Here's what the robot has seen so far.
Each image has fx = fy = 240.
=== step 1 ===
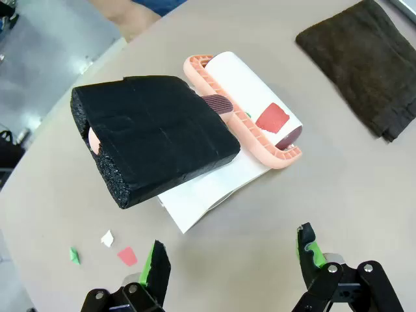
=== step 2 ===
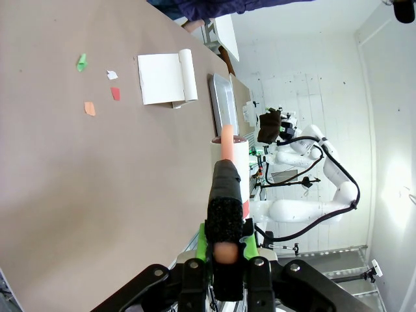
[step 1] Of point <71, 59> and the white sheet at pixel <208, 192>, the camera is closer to the white sheet at pixel <208, 192>.
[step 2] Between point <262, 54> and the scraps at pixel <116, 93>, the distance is 3.857 meters.
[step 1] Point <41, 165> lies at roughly 0.292 meters from the camera.
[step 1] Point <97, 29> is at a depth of 1.057 meters.
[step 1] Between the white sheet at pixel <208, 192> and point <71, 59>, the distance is 1.331 meters.
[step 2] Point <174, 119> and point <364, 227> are 4.396 meters apart.
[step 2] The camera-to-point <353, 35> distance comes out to 3.055 meters.
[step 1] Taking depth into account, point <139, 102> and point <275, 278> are 0.210 meters apart.
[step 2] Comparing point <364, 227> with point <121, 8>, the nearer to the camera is point <121, 8>.
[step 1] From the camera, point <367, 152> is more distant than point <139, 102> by 0.085 meters.
